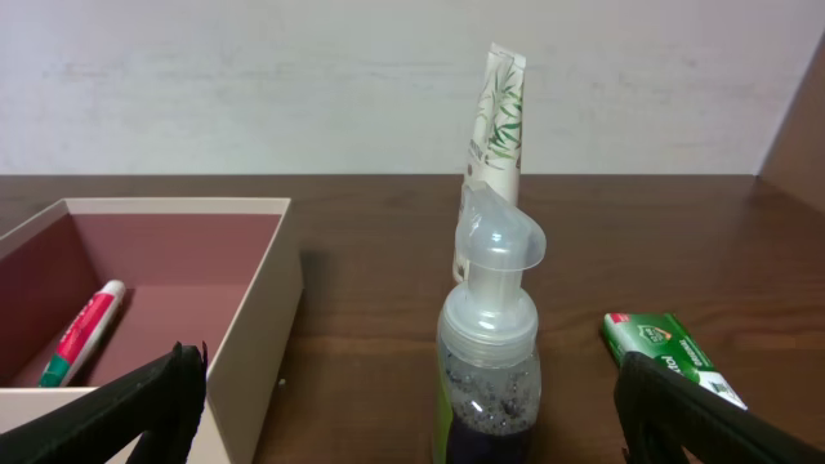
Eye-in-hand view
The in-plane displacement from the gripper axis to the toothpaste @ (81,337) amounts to 24.0 cm left and 12.6 cm down.
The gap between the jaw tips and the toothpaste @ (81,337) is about 32.0 cm.
